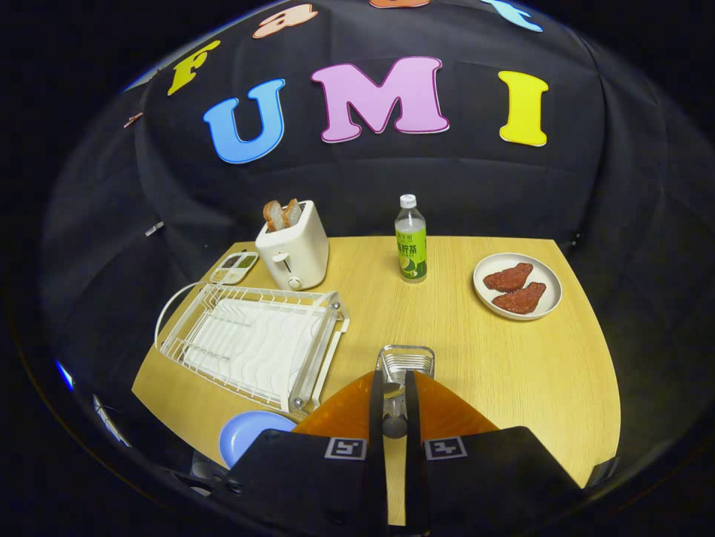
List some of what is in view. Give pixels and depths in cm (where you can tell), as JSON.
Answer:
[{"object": "basket", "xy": [407, 359], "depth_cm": 32.5}, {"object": "spoon", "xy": [394, 418]}, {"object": "table", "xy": [512, 358], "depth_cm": 32.0}, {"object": "dish rack", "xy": [249, 343], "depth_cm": 46.0}]

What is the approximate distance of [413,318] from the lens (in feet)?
1.464

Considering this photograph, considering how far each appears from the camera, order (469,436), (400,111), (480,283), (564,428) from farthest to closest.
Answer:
(400,111) → (480,283) → (564,428) → (469,436)

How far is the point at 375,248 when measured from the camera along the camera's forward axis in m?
0.660

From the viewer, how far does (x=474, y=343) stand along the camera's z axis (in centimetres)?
36.6

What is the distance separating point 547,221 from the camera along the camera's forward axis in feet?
2.063

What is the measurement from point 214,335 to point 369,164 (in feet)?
2.129

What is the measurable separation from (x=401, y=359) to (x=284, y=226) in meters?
0.403

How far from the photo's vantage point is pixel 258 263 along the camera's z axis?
0.719m

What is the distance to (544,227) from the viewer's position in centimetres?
64.5

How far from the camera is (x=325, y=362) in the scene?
1.270 feet

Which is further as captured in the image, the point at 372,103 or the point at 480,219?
the point at 480,219

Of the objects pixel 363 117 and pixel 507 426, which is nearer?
pixel 507 426

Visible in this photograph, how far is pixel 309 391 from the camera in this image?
34.8cm

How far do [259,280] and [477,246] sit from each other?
60.1 centimetres

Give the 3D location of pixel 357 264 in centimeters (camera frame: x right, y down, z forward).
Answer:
(-0.2, -1.2, 62.1)

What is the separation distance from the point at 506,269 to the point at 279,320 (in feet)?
1.706

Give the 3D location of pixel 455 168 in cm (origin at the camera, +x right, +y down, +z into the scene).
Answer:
(26.0, -32.6, 58.8)
